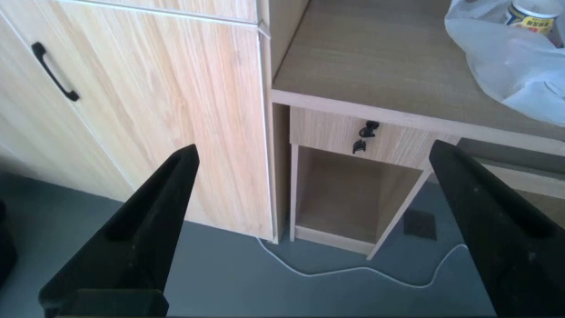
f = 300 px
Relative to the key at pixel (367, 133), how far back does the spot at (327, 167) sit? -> 659 mm.
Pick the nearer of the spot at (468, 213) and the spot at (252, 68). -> The spot at (468, 213).
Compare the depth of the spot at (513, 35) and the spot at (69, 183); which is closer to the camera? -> The spot at (513, 35).
